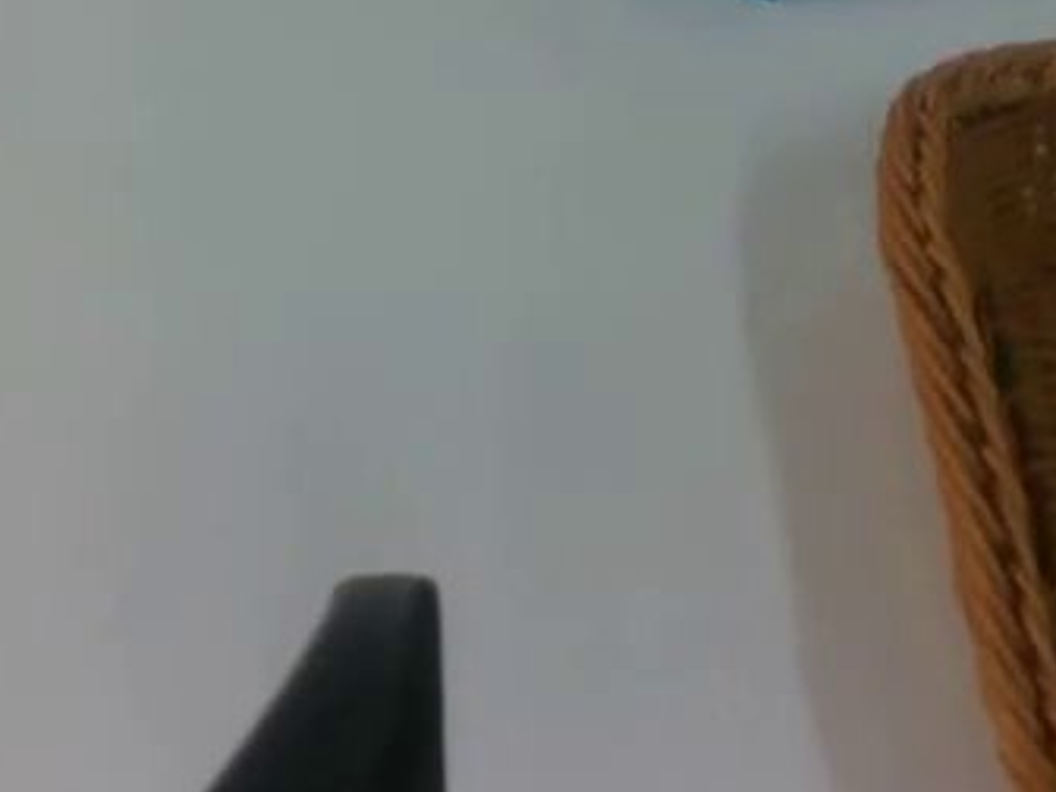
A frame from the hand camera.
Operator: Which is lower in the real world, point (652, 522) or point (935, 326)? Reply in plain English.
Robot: Point (652, 522) is lower.
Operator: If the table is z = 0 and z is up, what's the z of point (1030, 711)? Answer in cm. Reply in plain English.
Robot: It's 6.0cm up.
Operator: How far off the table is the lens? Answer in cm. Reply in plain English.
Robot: The camera is at 40.5cm.
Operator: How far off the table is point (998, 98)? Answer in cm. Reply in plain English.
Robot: It's 6.0cm up.
